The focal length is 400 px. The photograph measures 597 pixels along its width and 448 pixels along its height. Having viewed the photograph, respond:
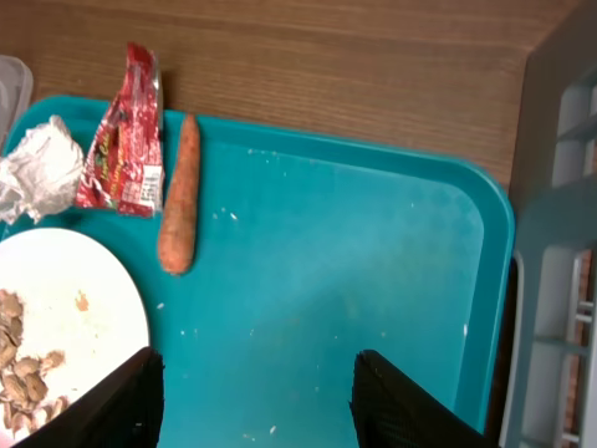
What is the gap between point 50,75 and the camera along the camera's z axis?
1.174 ft

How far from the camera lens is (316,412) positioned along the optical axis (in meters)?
0.285

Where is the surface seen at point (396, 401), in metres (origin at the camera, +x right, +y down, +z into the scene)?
(0.016, 0.030, 0.070)

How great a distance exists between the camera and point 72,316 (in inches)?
11.89

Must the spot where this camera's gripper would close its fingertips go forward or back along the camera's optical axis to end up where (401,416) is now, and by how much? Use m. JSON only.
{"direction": "back", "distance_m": 0.026}

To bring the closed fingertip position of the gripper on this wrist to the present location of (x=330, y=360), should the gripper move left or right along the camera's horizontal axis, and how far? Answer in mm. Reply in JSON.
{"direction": "right", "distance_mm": 32}

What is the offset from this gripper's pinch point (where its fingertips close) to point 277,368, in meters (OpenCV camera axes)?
(-0.005, 0.071, 0.198)

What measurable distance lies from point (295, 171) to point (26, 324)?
0.248 m

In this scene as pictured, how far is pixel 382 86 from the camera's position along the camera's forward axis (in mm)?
325

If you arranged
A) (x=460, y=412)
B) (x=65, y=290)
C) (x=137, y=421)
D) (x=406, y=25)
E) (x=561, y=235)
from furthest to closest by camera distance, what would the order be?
1. (x=406, y=25)
2. (x=65, y=290)
3. (x=460, y=412)
4. (x=561, y=235)
5. (x=137, y=421)

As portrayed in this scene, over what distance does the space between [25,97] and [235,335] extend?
0.294 m

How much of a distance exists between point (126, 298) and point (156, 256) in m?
0.039

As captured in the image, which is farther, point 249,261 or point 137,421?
point 249,261

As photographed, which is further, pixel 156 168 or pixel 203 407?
pixel 156 168

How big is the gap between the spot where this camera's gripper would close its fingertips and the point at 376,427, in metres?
0.029

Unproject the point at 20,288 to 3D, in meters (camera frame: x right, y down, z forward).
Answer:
(-0.233, 0.054, 0.314)

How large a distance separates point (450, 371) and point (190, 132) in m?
0.253

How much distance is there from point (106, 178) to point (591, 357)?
32.0cm

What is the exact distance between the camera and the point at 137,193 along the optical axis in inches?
12.56

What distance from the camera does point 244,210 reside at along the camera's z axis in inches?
12.40

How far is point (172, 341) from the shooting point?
0.991ft

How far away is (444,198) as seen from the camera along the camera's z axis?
0.304m

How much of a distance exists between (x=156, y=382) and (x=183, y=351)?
0.744ft

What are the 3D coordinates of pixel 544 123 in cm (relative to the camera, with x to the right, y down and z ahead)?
(15.5, -6.4, 27.3)

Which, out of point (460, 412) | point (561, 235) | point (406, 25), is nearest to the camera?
point (561, 235)

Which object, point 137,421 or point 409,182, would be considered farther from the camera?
point 409,182

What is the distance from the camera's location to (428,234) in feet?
0.985
